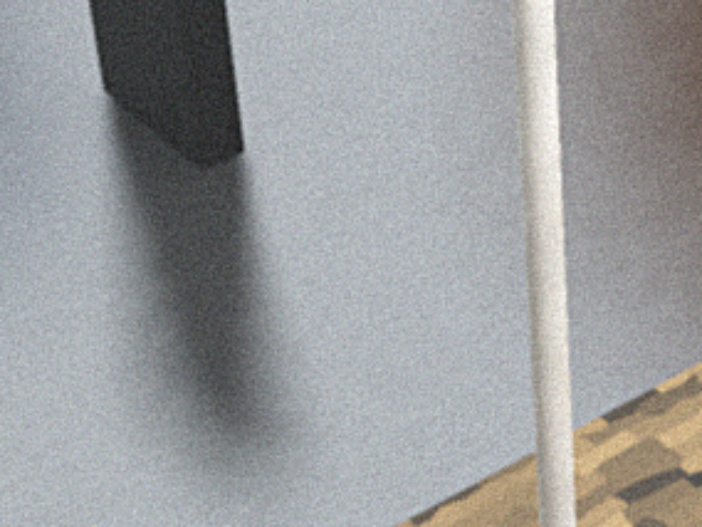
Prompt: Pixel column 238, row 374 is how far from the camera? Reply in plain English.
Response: Roughly 2.1 m.

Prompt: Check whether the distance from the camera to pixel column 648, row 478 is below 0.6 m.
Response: No.

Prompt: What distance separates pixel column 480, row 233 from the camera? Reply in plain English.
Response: Looks like 2.2 m.

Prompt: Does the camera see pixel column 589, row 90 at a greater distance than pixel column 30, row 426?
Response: Yes.

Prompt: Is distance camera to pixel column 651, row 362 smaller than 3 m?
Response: Yes.

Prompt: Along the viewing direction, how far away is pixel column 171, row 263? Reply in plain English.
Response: Roughly 2.2 m.

